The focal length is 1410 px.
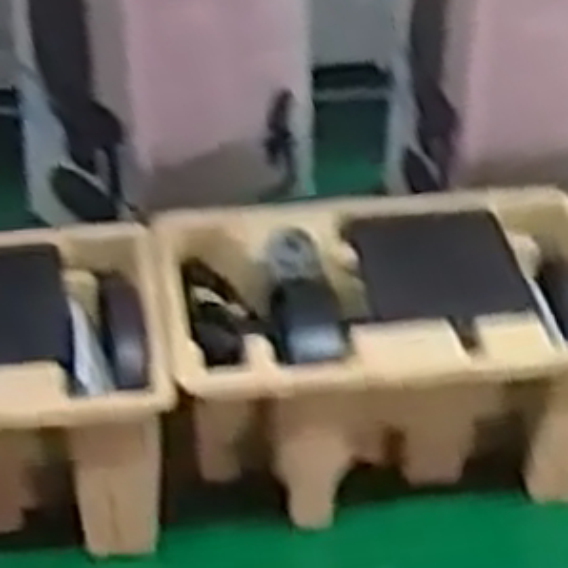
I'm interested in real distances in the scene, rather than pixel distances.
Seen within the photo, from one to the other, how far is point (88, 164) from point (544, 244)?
286 mm

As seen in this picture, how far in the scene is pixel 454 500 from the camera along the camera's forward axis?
716 mm

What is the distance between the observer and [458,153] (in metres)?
0.86

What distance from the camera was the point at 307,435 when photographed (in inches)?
25.55

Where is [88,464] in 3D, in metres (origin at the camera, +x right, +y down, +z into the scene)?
(-0.089, 0.083, 0.650)

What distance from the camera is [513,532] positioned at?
696 millimetres

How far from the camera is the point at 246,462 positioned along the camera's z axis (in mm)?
726

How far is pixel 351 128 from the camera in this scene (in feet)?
3.65

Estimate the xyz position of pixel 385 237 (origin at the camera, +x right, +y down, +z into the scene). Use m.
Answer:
(0.054, -0.024, 0.737)

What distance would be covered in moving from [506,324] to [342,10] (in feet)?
1.49

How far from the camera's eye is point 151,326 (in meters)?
0.68

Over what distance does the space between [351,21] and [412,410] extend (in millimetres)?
467

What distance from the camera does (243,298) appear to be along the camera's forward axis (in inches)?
29.15

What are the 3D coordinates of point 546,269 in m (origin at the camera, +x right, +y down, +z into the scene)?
(0.135, -0.007, 0.717)

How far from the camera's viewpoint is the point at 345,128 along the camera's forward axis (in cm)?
111.2
